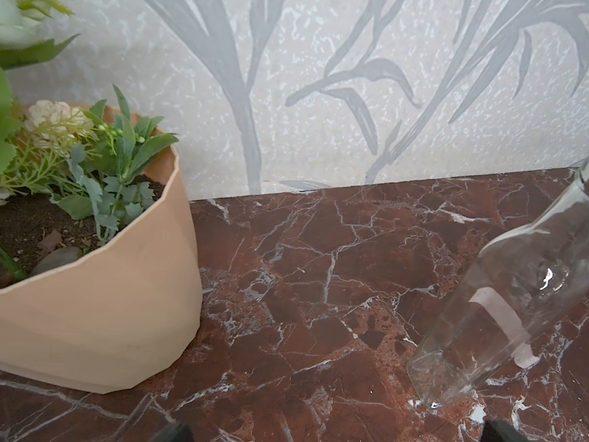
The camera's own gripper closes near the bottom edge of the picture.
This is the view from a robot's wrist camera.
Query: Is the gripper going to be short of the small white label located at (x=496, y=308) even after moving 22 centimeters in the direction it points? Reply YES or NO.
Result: NO
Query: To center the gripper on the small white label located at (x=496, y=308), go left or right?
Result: Right
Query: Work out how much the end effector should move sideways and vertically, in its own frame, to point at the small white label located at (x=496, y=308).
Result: 10.3 centimeters to the right / 2.4 centimeters down
